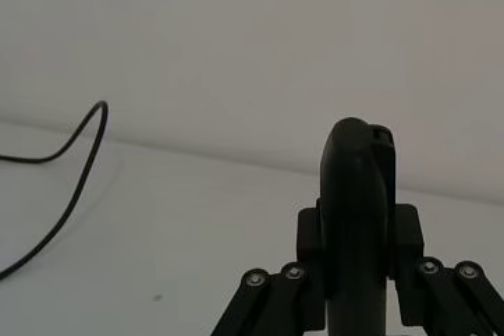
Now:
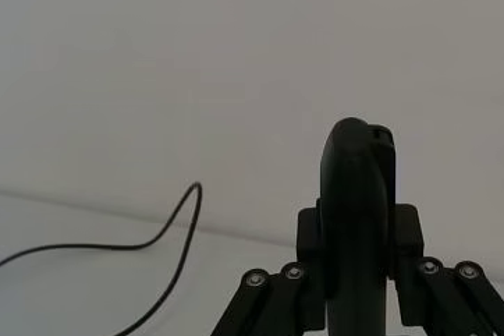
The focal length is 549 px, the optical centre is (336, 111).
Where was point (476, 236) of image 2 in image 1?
[400, 148]
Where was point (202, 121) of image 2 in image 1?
[107, 23]
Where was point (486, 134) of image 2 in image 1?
[414, 40]
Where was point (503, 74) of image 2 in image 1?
out of view
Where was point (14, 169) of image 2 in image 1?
out of view
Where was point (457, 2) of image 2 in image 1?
out of view
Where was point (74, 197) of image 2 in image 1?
out of view
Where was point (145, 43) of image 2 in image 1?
out of view
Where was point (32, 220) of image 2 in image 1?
out of view
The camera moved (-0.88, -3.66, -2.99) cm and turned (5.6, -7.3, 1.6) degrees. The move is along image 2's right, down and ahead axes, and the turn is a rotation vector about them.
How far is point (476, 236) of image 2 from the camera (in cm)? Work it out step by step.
In image 1: (400, 148)
Lens distortion: small
Without the rotation = (400, 148) rotated by (-5.6, 7.3, -1.6) degrees = (475, 201)
Parallax in y = 201 - 236 = -35 px
Pixels from centre = 201 - 111 = 90 px
Depth = (focal length * move down - pixels from centre * move ahead) / parallax = (549 * (-3.66) - 90 * (-2.99)) / (-35) = (-2009.34 - (-269.1)) / (-35) = -1740.24 / (-35) = 49.7 cm
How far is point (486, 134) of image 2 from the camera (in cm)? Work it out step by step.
In image 1: (414, 40)
Lens distortion: small
Without the rotation = (414, 40) rotated by (-5.6, 7.3, -1.6) degrees = (485, 90)
Parallax in y = 90 - 134 = -44 px
Pixels from centre = 90 - 111 = -21 px
Depth = (focal length * move down - pixels from centre * move ahead) / parallax = (549 * (-3.66) - (-21) * (-2.99)) / (-44) = (-2009.34 - 62.79) / (-44) = -2072.13 / (-44) = 47.1 cm
